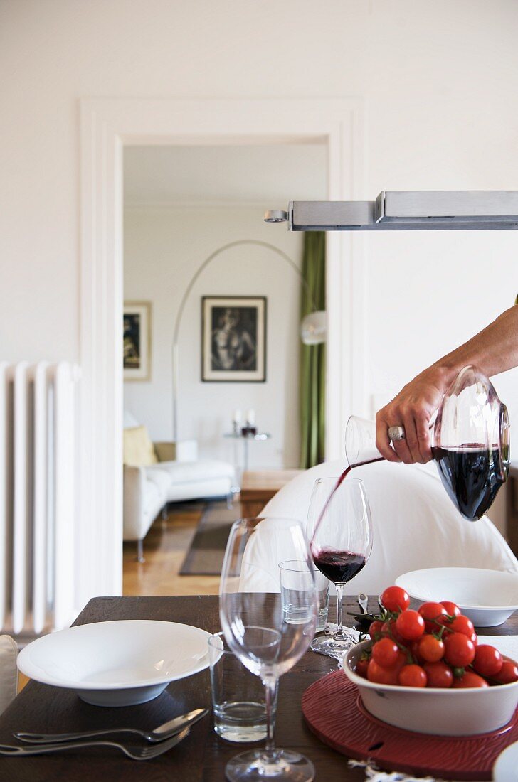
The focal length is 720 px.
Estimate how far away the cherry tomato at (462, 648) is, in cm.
72.9
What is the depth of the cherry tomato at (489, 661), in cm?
74.3
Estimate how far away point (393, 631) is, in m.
0.761
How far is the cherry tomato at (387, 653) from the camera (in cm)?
73.7
